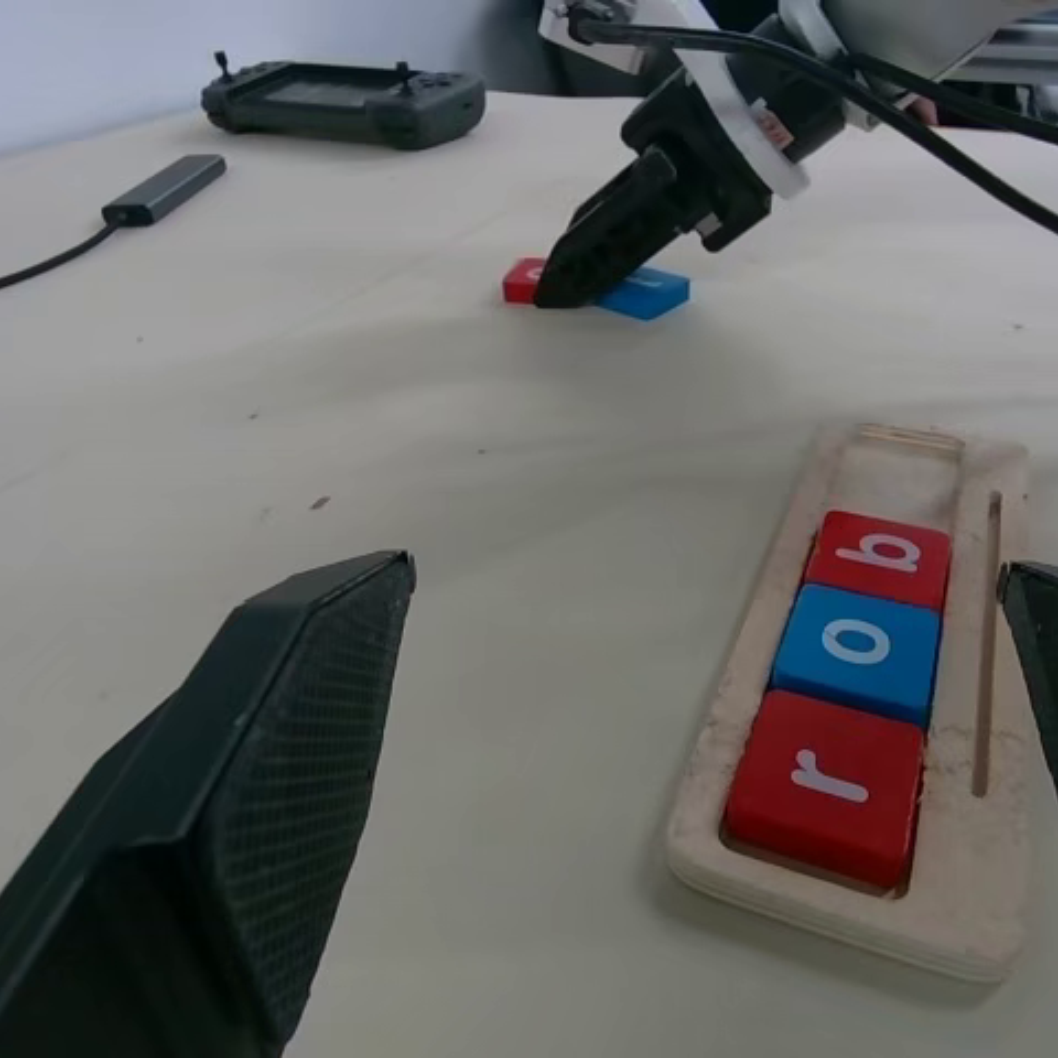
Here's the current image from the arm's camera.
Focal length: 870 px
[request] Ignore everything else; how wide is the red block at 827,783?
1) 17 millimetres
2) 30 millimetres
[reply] 2)
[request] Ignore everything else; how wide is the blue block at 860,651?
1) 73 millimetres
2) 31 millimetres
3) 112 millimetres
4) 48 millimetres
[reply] 2)
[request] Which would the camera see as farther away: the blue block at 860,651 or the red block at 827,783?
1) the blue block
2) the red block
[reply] 1)
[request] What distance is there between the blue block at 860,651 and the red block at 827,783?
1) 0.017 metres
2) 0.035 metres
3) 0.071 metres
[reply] 2)
